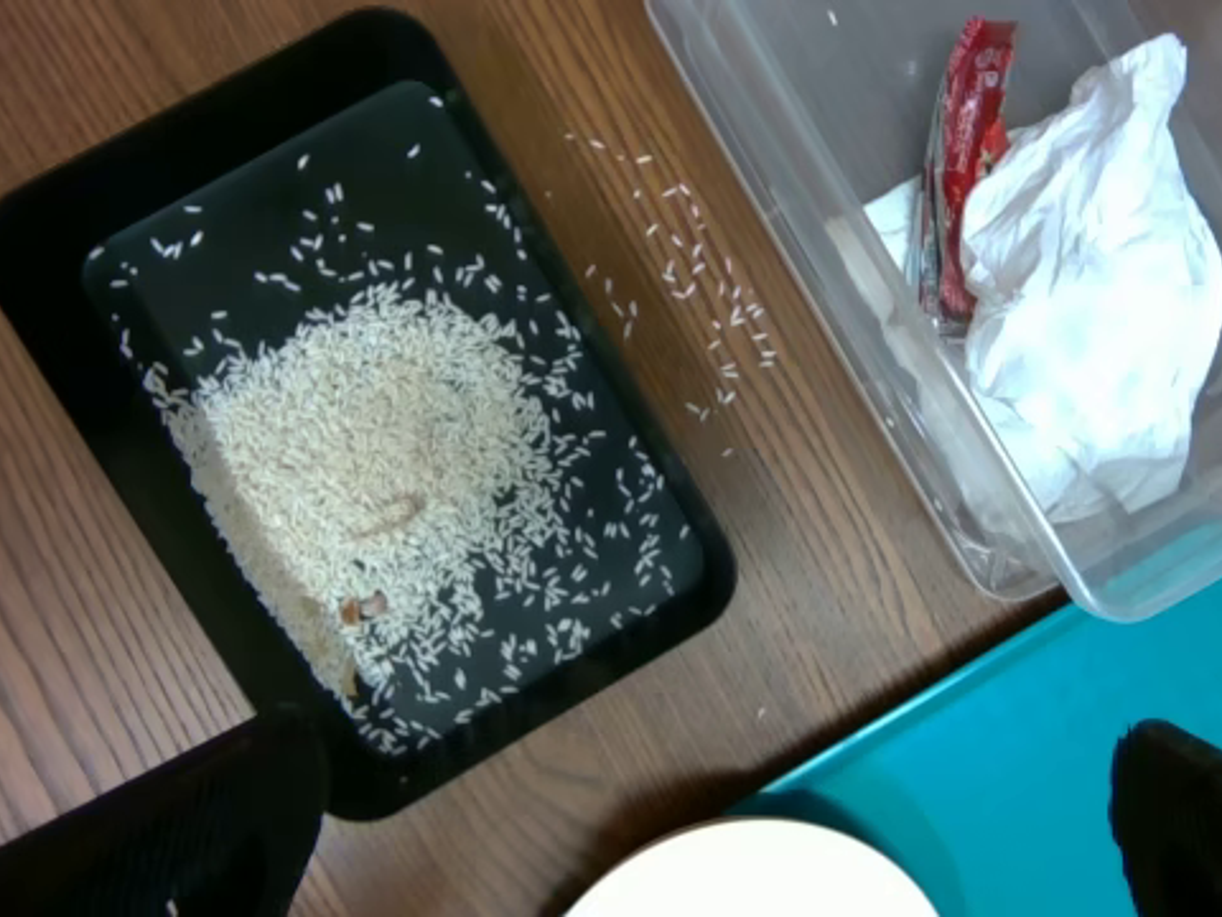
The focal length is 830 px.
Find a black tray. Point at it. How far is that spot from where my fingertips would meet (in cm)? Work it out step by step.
Where the fingertips would meet: pixel (717, 755), depth ~ 9.5 cm
Black tray: pixel (128, 187), depth ~ 32.7 cm
Forward = object depth - fingertip depth = 32.7 - 9.5 = 23.2 cm
Right of the fingertips ~ -23.8 cm
Down from the fingertips ~ -14.4 cm
Distance = sqrt(forward**2 + right**2 + down**2) = sqrt(23.2**2 + (-23.8)**2 + (-14.4)**2) = 36.2 cm
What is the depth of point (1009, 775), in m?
0.373
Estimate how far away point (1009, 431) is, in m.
0.350
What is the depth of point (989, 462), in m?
0.283
